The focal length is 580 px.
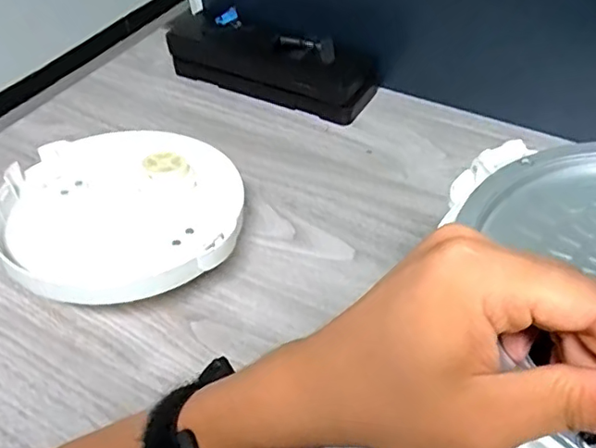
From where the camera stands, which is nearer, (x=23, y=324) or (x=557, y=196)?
(x=557, y=196)

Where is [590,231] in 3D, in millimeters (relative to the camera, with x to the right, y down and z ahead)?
(139, 4, 273)

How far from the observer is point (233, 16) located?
682 mm

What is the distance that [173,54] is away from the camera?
0.666m

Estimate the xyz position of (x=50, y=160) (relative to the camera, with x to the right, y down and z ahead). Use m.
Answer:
(-0.227, -0.058, 0.528)

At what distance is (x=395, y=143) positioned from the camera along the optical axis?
61.5cm

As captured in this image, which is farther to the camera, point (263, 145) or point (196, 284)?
point (263, 145)

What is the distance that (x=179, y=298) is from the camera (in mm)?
474

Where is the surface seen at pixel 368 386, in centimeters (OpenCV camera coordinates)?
(2.2, 5.1, 18.2)

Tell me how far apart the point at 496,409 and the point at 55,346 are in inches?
14.71

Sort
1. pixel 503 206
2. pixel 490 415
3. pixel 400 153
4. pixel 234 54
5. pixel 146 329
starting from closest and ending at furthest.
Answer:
pixel 490 415
pixel 503 206
pixel 146 329
pixel 400 153
pixel 234 54

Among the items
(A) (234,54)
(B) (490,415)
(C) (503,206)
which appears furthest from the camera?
(A) (234,54)

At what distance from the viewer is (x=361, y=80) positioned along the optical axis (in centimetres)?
62.3

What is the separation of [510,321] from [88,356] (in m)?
0.356

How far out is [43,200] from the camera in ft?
1.683

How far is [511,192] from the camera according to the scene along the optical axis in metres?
0.284

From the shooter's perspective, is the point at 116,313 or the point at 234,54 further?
the point at 234,54

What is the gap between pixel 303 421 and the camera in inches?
7.72

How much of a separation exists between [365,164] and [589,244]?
339mm

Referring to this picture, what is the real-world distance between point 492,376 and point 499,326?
0.052 feet

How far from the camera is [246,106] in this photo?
65.6 cm

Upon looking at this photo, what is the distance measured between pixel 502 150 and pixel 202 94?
1.480 feet

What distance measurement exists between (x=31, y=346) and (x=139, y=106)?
0.309 meters
